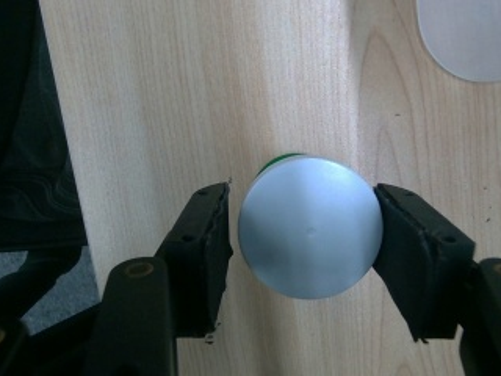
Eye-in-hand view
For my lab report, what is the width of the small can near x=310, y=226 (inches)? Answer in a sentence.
The width across the small can near x=310, y=226 works out to 1.5 inches.
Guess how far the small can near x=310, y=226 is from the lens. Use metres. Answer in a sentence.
Relative to the camera, the small can near x=310, y=226 sits at a depth of 0.087 metres.
